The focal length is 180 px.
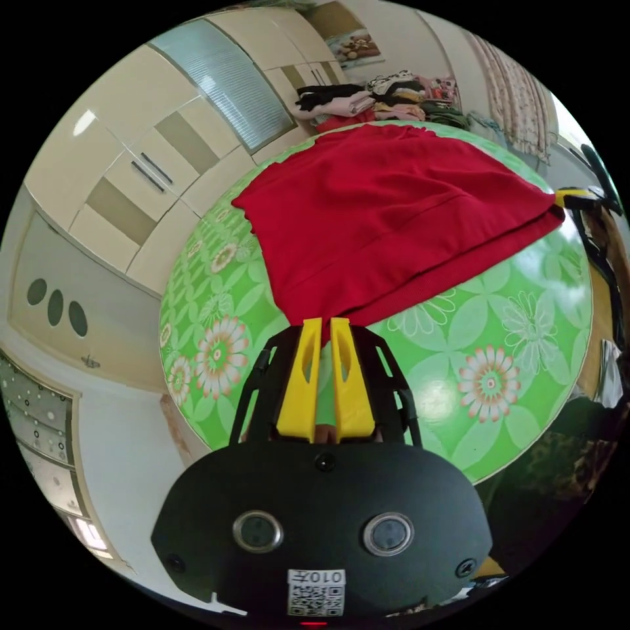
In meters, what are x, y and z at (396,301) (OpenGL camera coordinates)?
(0.085, 0.022, -0.188)

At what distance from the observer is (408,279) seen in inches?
7.45

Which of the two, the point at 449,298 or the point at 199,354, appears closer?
the point at 449,298

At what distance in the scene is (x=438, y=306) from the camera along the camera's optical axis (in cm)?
16.9

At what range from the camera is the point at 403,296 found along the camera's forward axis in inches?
7.34

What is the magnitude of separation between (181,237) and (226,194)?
389 mm

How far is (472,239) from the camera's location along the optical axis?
0.166 metres

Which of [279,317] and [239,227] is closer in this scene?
[279,317]

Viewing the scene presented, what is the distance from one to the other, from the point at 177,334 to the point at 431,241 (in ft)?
1.636

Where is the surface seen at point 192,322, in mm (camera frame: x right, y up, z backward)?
(-260, -2, -332)

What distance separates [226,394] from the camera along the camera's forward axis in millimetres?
230

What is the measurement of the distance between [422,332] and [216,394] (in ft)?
0.921

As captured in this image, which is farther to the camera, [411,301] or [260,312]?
[260,312]

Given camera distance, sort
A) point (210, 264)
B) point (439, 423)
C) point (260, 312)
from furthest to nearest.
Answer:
point (210, 264) → point (260, 312) → point (439, 423)

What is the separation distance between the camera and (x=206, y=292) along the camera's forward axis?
0.351 meters

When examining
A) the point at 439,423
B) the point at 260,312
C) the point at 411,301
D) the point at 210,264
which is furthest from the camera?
the point at 210,264

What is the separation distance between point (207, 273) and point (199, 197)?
0.796 m

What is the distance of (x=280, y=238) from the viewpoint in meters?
0.304

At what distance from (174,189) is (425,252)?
1165 millimetres

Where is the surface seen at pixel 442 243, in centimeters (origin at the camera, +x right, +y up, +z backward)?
(15.1, 9.5, -18.1)

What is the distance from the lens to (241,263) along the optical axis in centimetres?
33.4

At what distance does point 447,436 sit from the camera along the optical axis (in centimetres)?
12.1

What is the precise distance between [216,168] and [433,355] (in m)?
1.277
